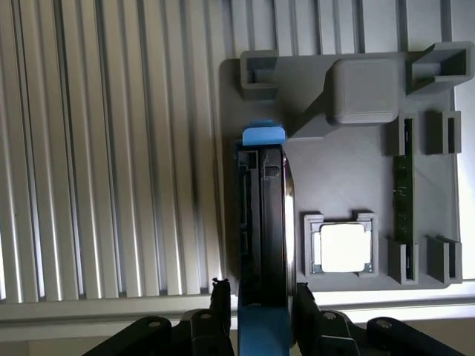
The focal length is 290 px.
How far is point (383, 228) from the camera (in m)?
0.263
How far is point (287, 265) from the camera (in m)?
0.120
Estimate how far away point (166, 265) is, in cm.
27.9
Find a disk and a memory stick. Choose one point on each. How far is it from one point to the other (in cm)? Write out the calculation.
Disk: pixel (263, 215), depth ~ 11.9 cm
Memory stick: pixel (403, 193), depth ~ 25.0 cm
Difference in the image plane ~ 13.3 cm
Depth difference = 25.0 - 11.9 = 13.1 cm
Distance = sqrt(difference in the image plane**2 + depth difference**2) = sqrt(13.3**2 + 13.1**2) = 18.7 cm
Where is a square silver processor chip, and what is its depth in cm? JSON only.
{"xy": [343, 247], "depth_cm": 25.3}
